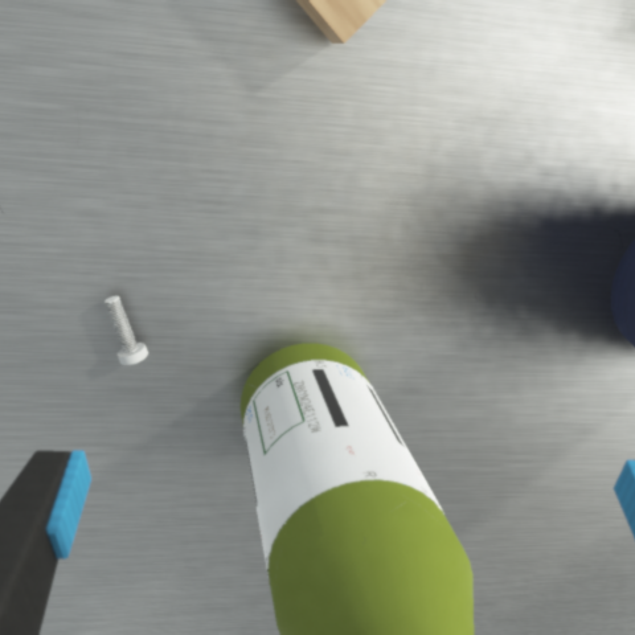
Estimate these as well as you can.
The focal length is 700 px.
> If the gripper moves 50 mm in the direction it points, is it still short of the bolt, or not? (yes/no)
Yes.
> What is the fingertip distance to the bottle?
~48 mm.
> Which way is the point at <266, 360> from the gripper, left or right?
Left.
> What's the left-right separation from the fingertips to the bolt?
Left 66 mm.
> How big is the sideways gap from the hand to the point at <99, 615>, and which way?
Left 87 mm.
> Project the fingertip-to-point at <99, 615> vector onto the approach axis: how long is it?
~65 mm.
